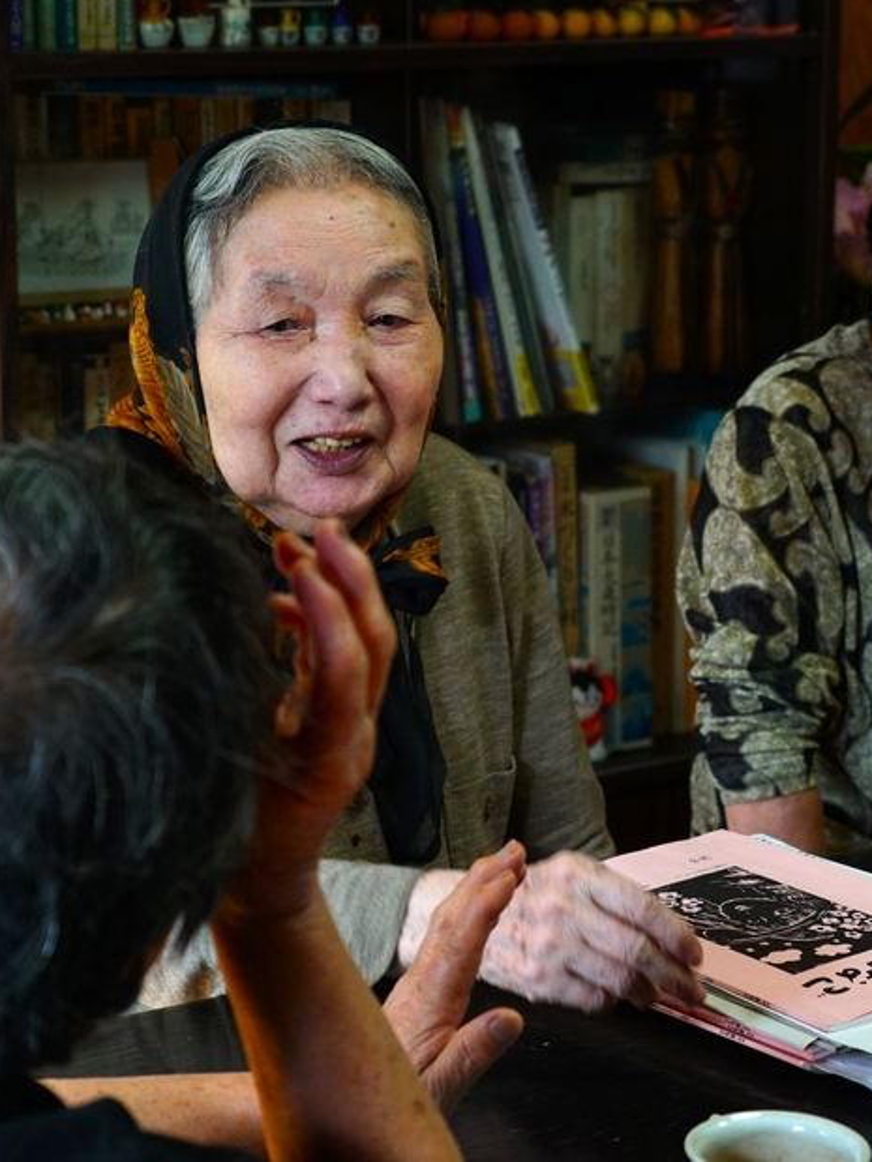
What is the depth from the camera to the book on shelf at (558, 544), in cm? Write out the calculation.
Edges: (491, 447), (580, 652)
Real span across the line of sight ≈ 33.7 cm
Span in the image = √((580 − 491)² + (652 − 447)²) = 223 px
Focal length ≈ 1890 px
Depth = focal length × real span / span in the image = 1890 × 33.7 / 223 = 285.6 cm
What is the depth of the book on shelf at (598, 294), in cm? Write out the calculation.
Edges: (602, 162), (602, 405)
Real span across the line of sight ≈ 37.3 cm
Span in the image = 405 − 162 = 243 px
Depth = focal length × real span / span in the image = 1890 × 37.3 / 243 = 290.1 cm
